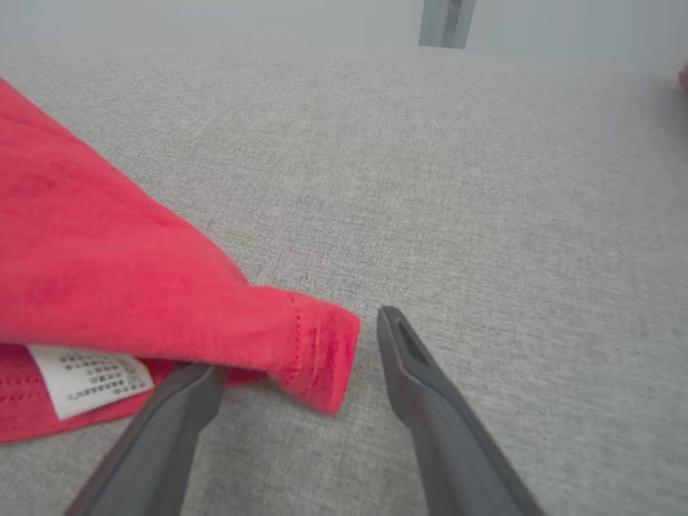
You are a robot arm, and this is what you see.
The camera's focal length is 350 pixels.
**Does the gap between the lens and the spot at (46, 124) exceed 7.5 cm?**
Yes.

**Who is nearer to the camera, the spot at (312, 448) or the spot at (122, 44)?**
spot at (312, 448)

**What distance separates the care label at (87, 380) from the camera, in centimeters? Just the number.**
8.4

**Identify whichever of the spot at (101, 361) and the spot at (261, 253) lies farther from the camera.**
spot at (261, 253)

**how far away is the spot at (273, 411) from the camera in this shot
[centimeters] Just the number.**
9.3

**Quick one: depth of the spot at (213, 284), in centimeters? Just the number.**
8.8

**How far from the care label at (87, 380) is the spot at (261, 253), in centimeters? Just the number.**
6.7

